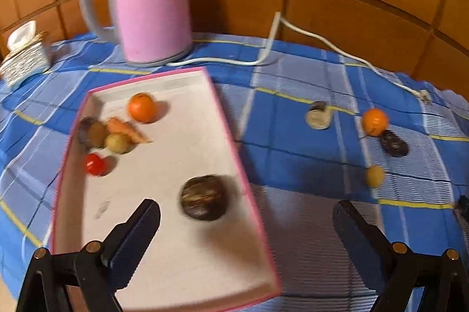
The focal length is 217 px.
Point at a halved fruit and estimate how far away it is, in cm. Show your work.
Pixel: (318, 115)
Opposite edges: (316, 130), (322, 101)
Size in pixels = √((322 - 316)² + (130 - 101)²) = 30 px
Real size ≈ 3.9 cm
Distance = focal length · real size / size in pixels = 217 · 3.9 / 30 = 28.2 cm
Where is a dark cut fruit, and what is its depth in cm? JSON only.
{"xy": [90, 132], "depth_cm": 20.5}
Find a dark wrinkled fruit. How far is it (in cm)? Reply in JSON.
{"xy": [393, 143], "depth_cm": 24.6}
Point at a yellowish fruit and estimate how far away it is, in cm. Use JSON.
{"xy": [117, 142], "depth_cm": 21.1}
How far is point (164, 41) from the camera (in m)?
0.334
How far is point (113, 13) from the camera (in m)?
0.281
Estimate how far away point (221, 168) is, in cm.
22.1
